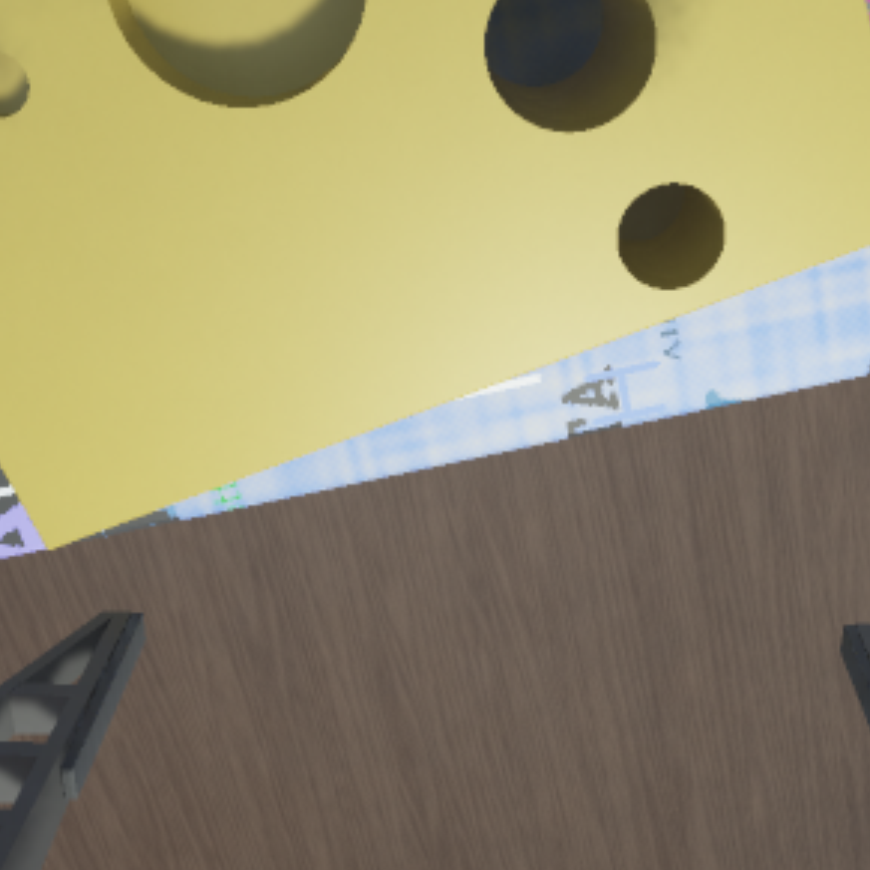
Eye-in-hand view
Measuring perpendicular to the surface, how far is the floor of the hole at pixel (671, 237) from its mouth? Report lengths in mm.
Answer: 39
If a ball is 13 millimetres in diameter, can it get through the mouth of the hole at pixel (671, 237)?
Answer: Yes.
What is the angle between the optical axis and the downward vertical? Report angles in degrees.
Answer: 23
